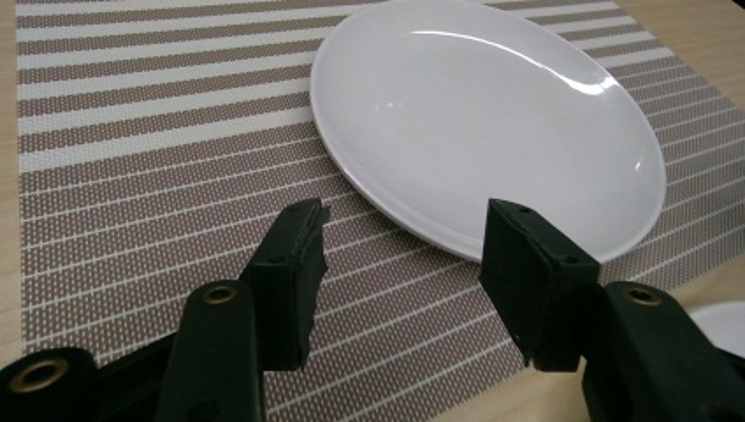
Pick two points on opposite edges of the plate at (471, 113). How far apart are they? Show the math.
Physical span ~ 19.4 cm
Edge pixels: (320, 51), (654, 219)
Span in pixels = sqrt((654 - 320)**2 + (219 - 51)**2) = 374 px
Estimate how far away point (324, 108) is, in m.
0.19
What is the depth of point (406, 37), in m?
0.25
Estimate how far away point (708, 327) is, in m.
0.15
